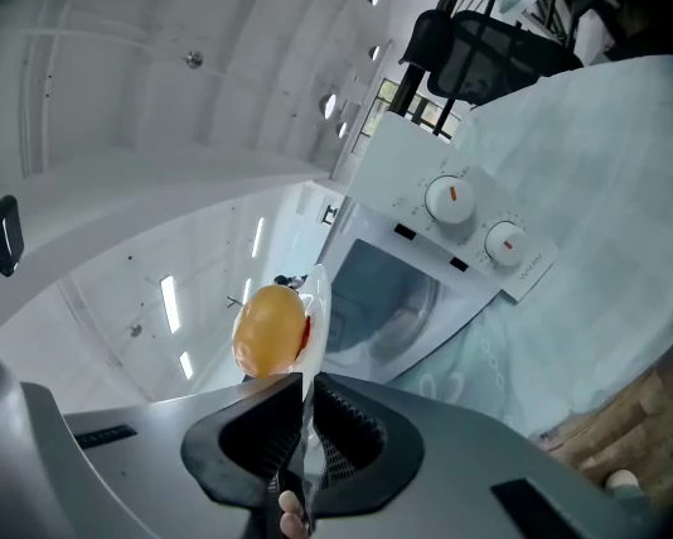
Operator: So how far away from us is the microwave @ (456, 226) in this picture in feet?
Robot: The camera is 0.5 ft from the microwave @ (456, 226).
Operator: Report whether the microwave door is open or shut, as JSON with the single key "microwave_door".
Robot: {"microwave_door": "shut"}
Operator: Which is the far one, pixel (366, 370) or pixel (255, 365)?
Robot: The farther one is pixel (366, 370).
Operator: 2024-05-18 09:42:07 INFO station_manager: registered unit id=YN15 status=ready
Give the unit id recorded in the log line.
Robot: YN15
Operator: Now find how far pixel (280, 239) is from the microwave @ (456, 226). [feet]
Robot: approx 17.9 ft
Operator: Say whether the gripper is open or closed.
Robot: closed on an object
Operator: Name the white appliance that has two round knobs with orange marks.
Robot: a microwave
